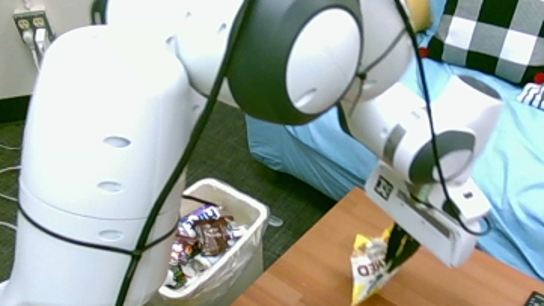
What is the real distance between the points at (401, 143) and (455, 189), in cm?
14.6
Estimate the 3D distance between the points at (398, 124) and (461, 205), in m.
0.164
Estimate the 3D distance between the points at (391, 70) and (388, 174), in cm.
39.2
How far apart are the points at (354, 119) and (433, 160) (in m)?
0.122
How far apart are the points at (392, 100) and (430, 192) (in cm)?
15.4
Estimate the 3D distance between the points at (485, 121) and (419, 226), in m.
0.197
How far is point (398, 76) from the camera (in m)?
0.549
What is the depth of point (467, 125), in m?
0.749
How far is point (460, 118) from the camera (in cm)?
73.8
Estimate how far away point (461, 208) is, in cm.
81.5
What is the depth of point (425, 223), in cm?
88.2
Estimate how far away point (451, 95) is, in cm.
75.1
